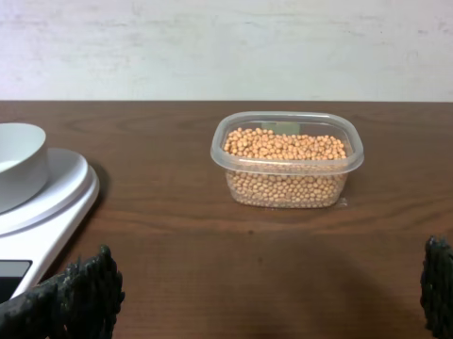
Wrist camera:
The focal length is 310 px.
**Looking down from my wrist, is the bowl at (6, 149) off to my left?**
yes

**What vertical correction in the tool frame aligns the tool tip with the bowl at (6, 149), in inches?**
down: 1.9 in

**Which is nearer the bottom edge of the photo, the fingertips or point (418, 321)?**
point (418, 321)

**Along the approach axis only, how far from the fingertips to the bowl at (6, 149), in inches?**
about 9.3 in

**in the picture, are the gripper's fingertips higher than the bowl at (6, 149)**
no

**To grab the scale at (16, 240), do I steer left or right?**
left

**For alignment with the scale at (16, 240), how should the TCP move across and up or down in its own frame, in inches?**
left: 8.9 in / down: 4.1 in

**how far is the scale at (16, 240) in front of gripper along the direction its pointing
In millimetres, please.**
about 151 mm

